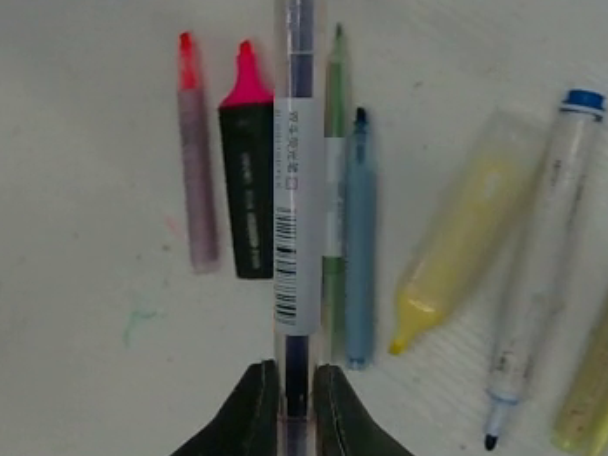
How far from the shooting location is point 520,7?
25.5 centimetres

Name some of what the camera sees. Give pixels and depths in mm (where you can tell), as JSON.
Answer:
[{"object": "yellow highlighter", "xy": [460, 228], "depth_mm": 256}, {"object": "blue cap", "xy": [582, 103], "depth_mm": 239}, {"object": "black-and-pink highlighter", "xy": [248, 167], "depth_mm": 283}, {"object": "clear pen", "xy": [293, 72]}]

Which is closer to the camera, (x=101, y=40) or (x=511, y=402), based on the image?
(x=511, y=402)

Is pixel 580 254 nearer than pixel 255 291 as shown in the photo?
Yes

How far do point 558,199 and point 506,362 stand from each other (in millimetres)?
63

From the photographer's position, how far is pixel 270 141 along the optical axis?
28.0 cm

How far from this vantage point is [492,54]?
259 millimetres

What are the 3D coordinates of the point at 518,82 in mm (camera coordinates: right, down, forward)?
(80, -54, 257)

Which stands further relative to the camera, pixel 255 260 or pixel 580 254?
pixel 255 260

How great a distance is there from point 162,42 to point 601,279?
0.684ft

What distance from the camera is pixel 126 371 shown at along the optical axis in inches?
12.89

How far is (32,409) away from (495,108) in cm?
26.9

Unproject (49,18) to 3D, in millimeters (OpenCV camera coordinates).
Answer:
(-122, -101, 328)

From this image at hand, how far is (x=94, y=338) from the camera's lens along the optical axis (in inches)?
13.10

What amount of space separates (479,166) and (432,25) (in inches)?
2.32

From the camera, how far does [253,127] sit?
0.917 feet

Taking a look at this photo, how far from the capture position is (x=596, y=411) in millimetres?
250

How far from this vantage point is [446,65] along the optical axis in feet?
0.871
